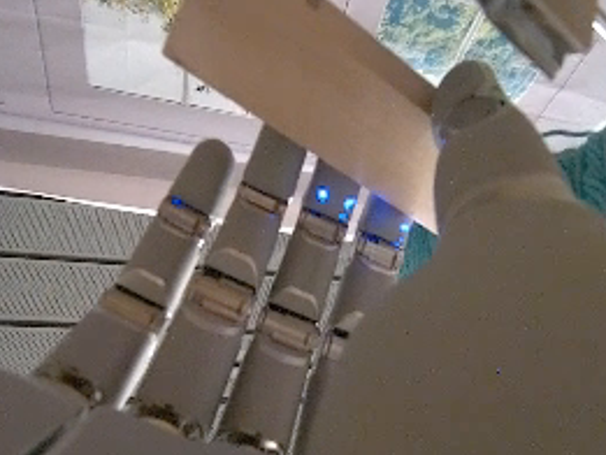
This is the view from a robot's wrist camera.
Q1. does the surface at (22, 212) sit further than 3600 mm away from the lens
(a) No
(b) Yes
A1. (a) No

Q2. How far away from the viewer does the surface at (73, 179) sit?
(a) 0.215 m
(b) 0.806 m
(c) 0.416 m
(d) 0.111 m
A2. (b) 0.806 m

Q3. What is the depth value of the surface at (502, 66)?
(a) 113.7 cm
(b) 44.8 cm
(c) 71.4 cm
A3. (c) 71.4 cm

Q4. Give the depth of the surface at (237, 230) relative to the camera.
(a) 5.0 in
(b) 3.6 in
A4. (a) 5.0 in

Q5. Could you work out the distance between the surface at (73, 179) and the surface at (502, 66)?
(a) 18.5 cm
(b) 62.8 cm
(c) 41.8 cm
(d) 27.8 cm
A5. (b) 62.8 cm

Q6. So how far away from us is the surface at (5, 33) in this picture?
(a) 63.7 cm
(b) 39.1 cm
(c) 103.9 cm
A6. (a) 63.7 cm

